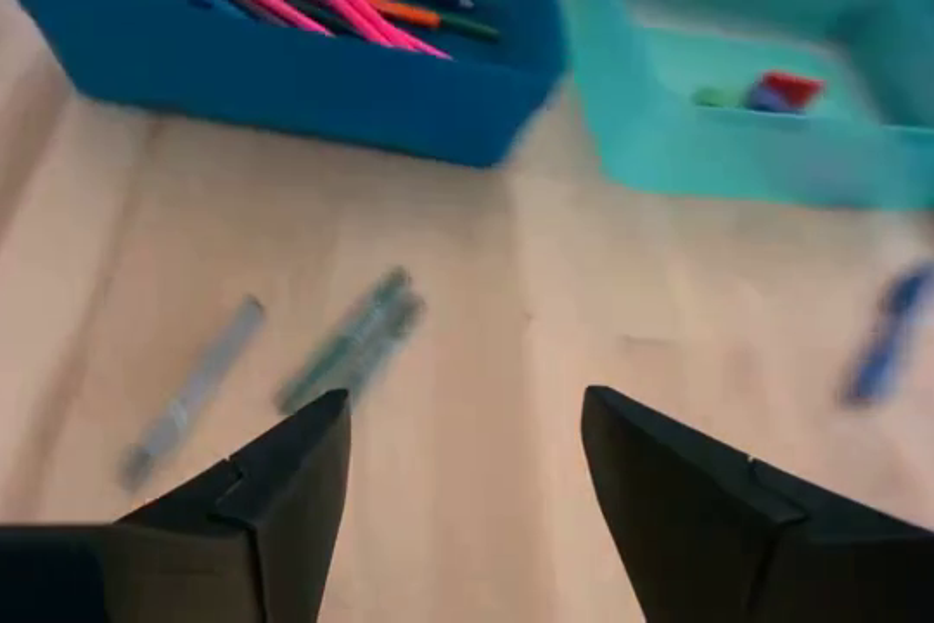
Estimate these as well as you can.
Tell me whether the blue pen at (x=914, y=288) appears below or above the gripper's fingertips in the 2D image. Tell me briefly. The blue pen at (x=914, y=288) appears above the gripper's fingertips in the 2D image.
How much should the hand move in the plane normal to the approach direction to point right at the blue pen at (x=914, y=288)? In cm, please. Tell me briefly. It's 28.2cm right and 4.4cm down in the gripper's frame.
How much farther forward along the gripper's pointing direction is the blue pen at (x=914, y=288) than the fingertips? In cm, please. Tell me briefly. 21.2cm or so.
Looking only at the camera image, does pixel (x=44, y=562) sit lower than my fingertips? Yes.
